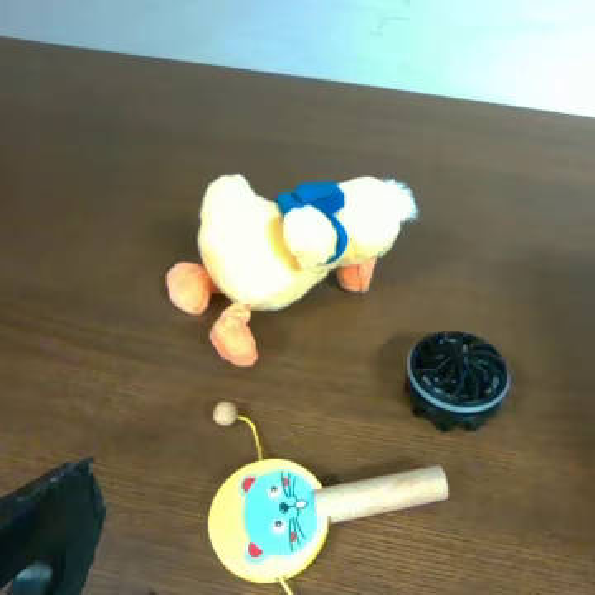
the rattle offset above or below gripper aim (wrist camera) ... 4 inches down
the yellow plush duck along-axis offset from the jaw tips ... 8 inches
the rattle horizontal side vs hand ... left
fingertips to the rattle along approach axis ... 4 inches
